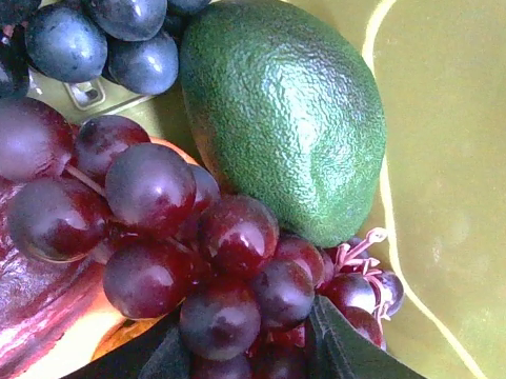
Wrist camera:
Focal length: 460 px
would the food @ x=282, y=97 be more than 6 inches across
(Y/N)
N

What's the distance to the food @ x=282, y=97 from the camera position, in inches?
About 5 inches

